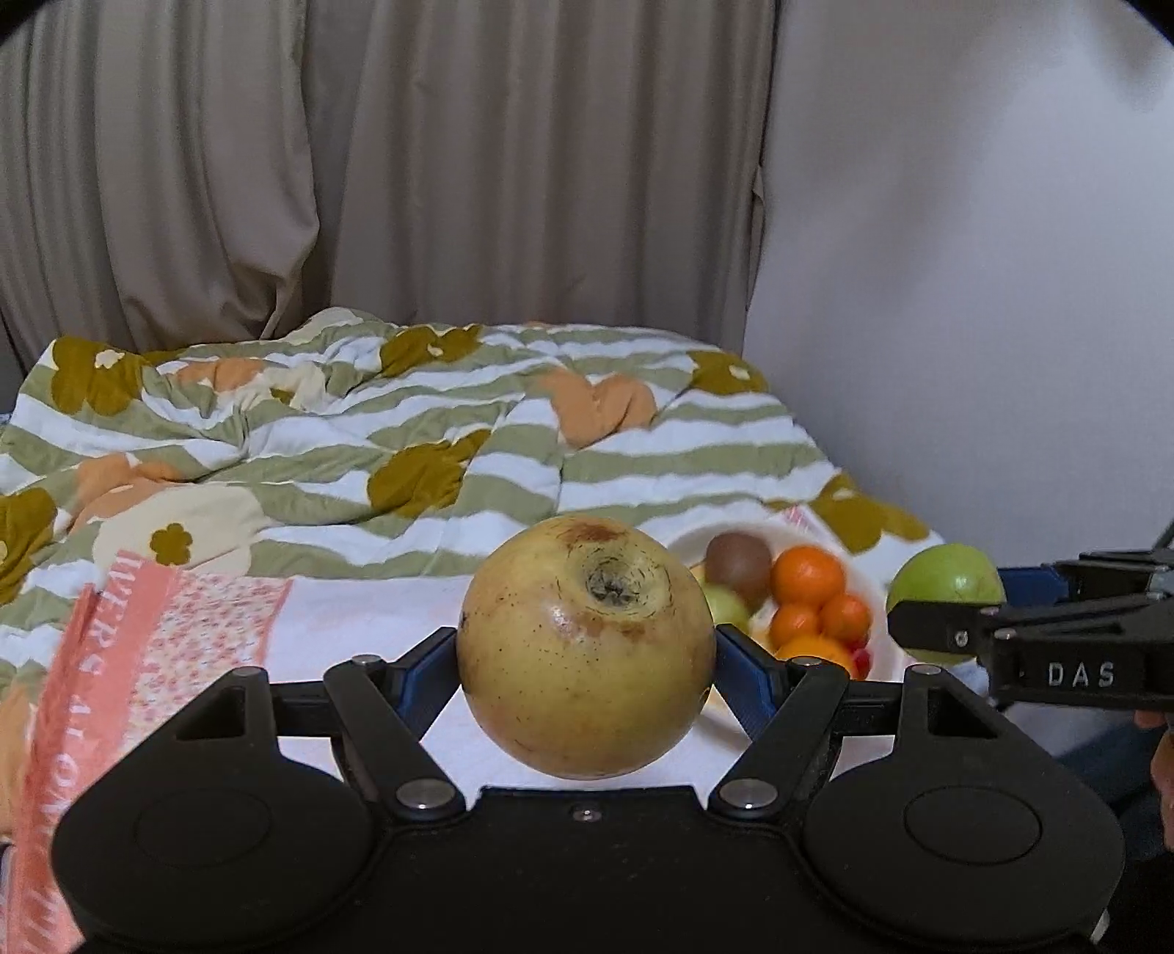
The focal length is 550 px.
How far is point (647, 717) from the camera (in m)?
0.115
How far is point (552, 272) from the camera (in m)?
1.324
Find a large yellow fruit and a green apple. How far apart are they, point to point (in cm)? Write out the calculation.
Large yellow fruit: at (585, 646), depth ≈ 11.2 cm
Green apple: at (947, 588), depth ≈ 17.3 cm
Gap across the image ≈ 13.6 cm
Depth gap = 17.3 - 11.2 = 6.1 cm
Distance = sqrt(gap across the image^2 + depth gap^2) = sqrt(13.6^2 + 6.1^2) = 14.9 cm
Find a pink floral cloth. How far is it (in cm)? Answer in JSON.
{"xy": [147, 639], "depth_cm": 30.7}
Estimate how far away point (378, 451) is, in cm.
79.4
